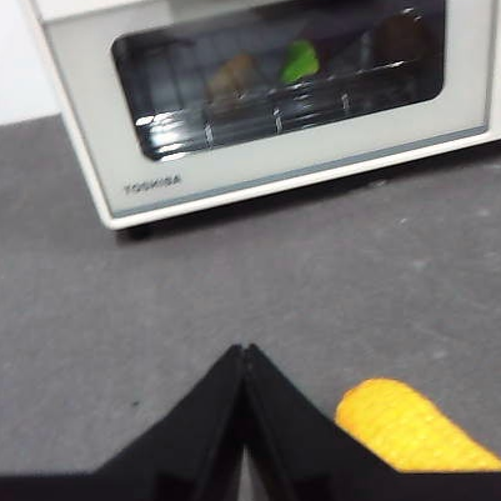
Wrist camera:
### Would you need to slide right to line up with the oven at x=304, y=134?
yes

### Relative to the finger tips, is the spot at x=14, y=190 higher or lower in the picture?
higher

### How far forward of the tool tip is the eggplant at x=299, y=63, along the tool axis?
312 millimetres

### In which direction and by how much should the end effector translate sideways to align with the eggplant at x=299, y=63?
38 millimetres right

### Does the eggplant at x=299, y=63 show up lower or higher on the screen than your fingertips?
higher

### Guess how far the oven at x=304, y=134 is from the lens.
414 millimetres

